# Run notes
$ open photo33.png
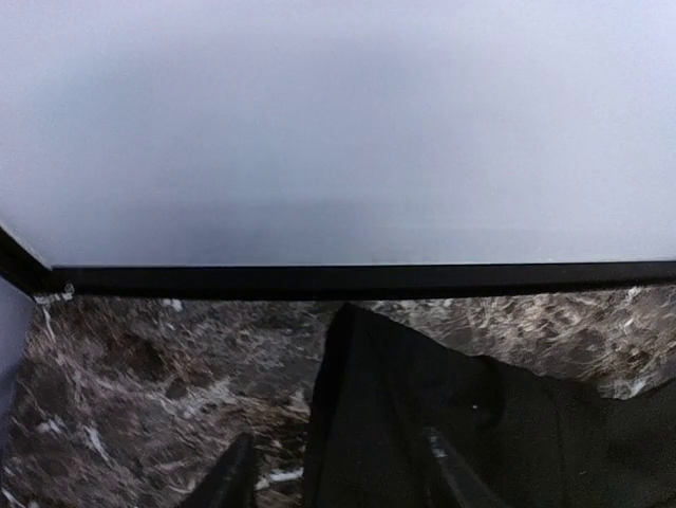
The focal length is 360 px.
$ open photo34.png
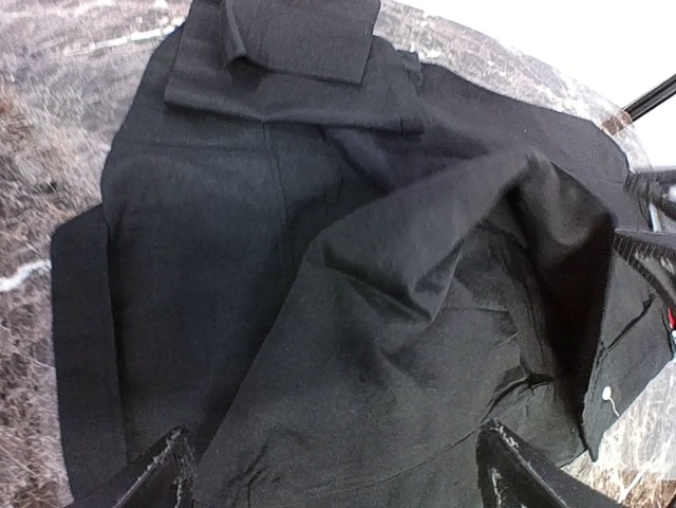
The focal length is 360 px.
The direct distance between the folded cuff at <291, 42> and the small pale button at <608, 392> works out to 0.393 m.
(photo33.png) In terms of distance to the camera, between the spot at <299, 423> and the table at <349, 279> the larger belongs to the table at <349, 279>.
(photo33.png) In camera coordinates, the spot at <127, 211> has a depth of 0.224 m.
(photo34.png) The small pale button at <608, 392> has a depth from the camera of 0.248 m.
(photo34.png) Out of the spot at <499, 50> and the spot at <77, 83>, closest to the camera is the spot at <77, 83>.
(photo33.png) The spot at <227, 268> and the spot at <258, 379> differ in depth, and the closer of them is the spot at <258, 379>.
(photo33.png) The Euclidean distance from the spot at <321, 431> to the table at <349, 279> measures 0.112 m.
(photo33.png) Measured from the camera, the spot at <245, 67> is 0.138 m away.
